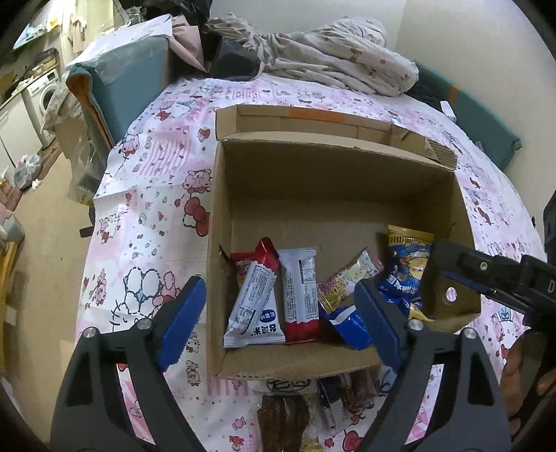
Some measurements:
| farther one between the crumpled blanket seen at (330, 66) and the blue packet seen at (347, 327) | the crumpled blanket |
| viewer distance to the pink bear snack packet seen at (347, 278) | 23.1 cm |
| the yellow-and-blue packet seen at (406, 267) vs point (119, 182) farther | point (119, 182) |
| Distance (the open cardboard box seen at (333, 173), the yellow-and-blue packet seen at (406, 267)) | 14.3 cm |
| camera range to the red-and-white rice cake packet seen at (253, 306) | 17.9 cm |
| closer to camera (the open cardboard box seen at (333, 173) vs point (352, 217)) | the open cardboard box seen at (333, 173) |
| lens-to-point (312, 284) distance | 22.3 cm |
